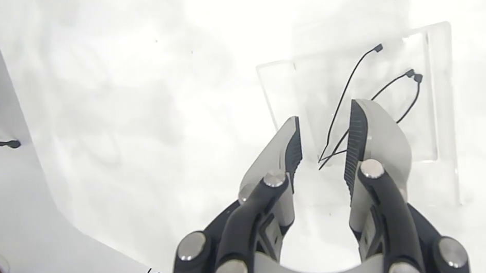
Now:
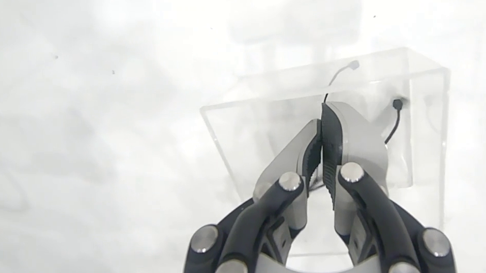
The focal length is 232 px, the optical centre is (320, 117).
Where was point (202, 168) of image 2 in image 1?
[248, 135]
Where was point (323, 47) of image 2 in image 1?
[352, 27]
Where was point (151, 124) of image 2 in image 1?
[214, 95]
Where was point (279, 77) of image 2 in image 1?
[315, 53]
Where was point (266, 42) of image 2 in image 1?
[306, 24]
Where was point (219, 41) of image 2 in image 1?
[270, 25]
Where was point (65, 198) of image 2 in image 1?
[146, 157]
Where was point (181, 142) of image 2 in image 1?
[234, 111]
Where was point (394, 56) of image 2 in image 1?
[414, 33]
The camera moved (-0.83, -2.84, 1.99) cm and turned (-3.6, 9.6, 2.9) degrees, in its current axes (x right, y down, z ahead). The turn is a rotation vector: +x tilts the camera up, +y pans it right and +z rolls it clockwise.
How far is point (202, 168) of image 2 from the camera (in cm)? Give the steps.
Same point in image 1: (248, 135)
Lens distortion: small
Corrected for the turn = (248, 135) rotated by (3.6, -9.6, -2.9) degrees = (204, 126)
Parallax in y = 126 - 168 = -42 px
Pixels from centre = 126 - 117 = 9 px
Depth = (focal length · move down - pixels from centre · move ahead) / parallax = (232 · (-2.84) - 9 · 1.99) / (-42) = (-658.88 - 17.91) / (-42) = -676.79 / (-42) = 16.1 cm
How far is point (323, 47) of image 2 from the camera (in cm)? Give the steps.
Same point in image 1: (352, 27)
Lens distortion: small
Corrected for the turn = (352, 27) rotated by (3.6, -9.6, -2.9) degrees = (308, 10)
Parallax in y = 10 - 47 = -37 px
Pixels from centre = 10 - 117 = -107 px
Depth = (focal length · move down - pixels from centre · move ahead) / parallax = (232 · (-2.84) - (-107) · 1.99) / (-37) = (-658.88 - (-212.93)) / (-37) = -445.95 / (-37) = 12.1 cm
